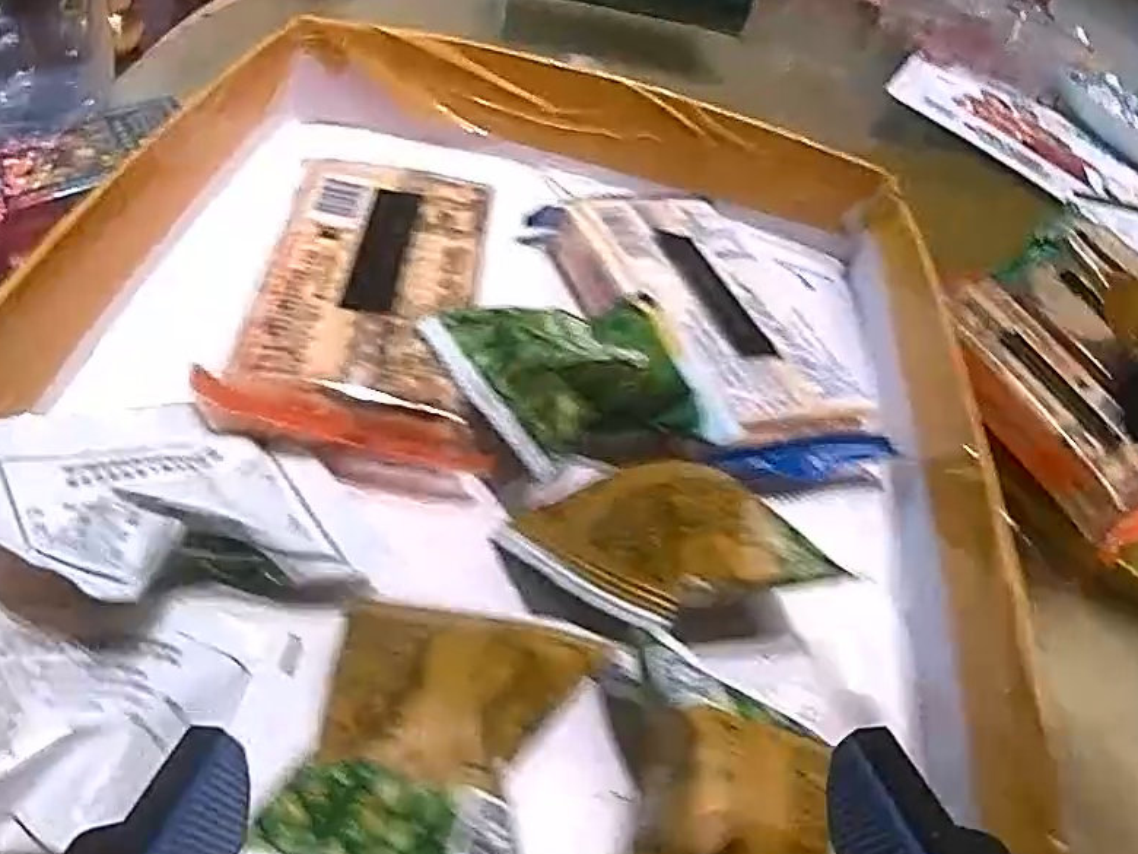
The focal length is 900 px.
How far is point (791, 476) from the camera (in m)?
0.225
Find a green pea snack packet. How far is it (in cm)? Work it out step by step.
Location: (568, 378)
Edge pixels: (470, 401), (666, 349)
Apparent size = sqrt((666 - 470)^2 + (401 - 349)^2) = 203 px
True size ≈ 4.8 cm
Distance from the camera = focal length * true size / apparent size = 900 * 4.8 / 203 = 21.3 cm
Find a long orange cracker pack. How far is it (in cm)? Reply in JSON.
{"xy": [364, 305], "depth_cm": 21.2}
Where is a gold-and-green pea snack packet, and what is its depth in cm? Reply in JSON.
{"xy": [422, 758], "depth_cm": 14.1}
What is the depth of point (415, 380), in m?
0.201
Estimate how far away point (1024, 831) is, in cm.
14.3
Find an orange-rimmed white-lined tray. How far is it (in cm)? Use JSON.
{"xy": [969, 481], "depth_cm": 20.0}
